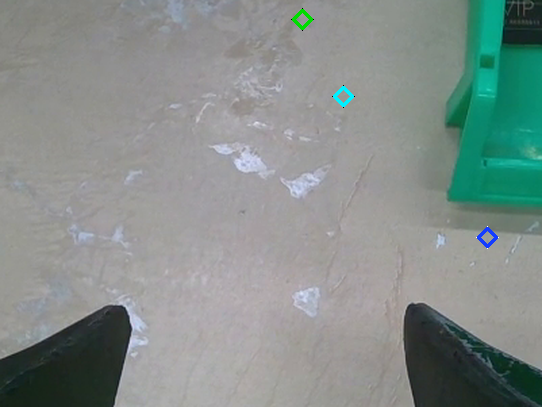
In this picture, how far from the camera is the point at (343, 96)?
around 326 mm
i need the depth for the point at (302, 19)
around 338 mm
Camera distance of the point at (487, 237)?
around 300 mm
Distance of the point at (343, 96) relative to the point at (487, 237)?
around 120 mm
